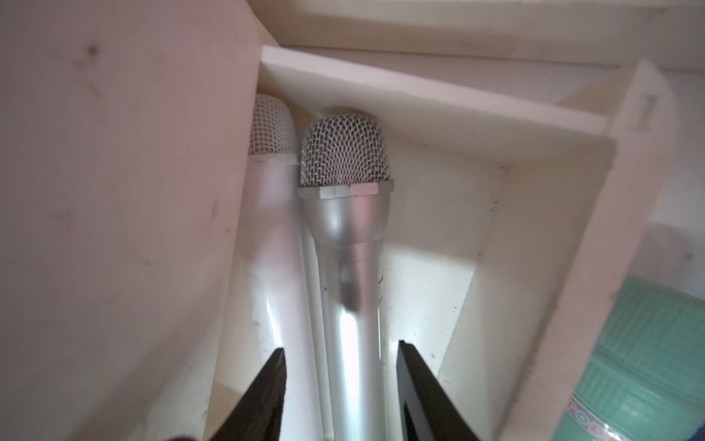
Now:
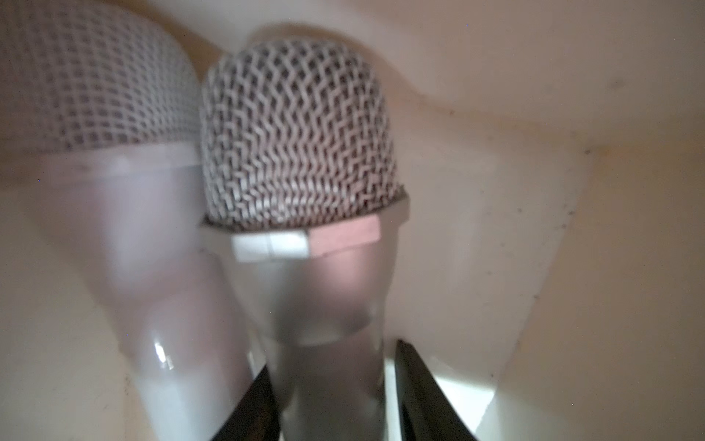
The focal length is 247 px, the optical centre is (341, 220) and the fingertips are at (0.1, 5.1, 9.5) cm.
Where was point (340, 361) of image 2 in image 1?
[359, 257]
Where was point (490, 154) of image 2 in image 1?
[448, 167]
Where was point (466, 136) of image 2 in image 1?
[434, 157]
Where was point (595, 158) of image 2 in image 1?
[505, 171]
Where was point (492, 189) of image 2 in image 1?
[450, 187]
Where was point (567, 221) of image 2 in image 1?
[494, 206]
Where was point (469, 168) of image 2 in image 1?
[437, 175]
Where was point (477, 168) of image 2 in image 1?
[442, 176]
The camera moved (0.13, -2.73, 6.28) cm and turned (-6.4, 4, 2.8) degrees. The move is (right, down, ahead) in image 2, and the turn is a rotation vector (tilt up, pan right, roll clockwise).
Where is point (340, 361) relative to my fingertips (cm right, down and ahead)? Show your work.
Same point in image 1: (359, 257)
Lens distortion: small
Corrected for the turn = (359, 257) rotated by (6.4, -4, -2.8) degrees = (343, 229)
Disparity in y = 229 - 361 = -132 px
Pixels from centre = 229 - 220 = 9 px
Depth = (focal length · move down - pixels from centre · move ahead) / disparity = (247 · (-2.73) - 9 · 6.28) / (-132) = (-674.31 - 56.52) / (-132) = -730.83 / (-132) = 5.5 cm
Right of the camera ≈ 0.0 cm
Down from the camera ≈ 3.0 cm
From the fingertips = (right, down, depth) - fingertips = (0.0, 3.0, 5.5) - (0.1, 5.1, 9.5) = (-0.1, -2.1, -4.0) cm
Between the fingers? no
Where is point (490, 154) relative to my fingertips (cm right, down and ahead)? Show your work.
Same point in image 1: (448, 167)
Lens distortion: small
Corrected for the turn = (448, 167) rotated by (6.4, -4, -2.8) degrees = (428, 134)
Disparity in x = 428 - 490 = -62 px
Pixels from centre = 428 - 341 = 87 px
Depth = (focal length · move right - pixels from centre · move ahead) / disparity = (247 · 0.13 - 87 · 6.28) / (-62) = (32.11 - 546.36) / (-62) = -514.25 / (-62) = 8.3 cm
Right of the camera = (x - centre x) · depth / focal length = (490 - 341) · 8.3 / 247 = 5.0 cm
Down from the camera = (y - centre y) · depth / focal length = (154 - 220) · 8.3 / 247 = -2.2 cm
From the fingertips = (right, down, depth) - fingertips = (5.0, -2.2, 8.3) - (0.1, 5.1, 9.5) = (4.9, -7.3, -1.2) cm
Between the fingers? no
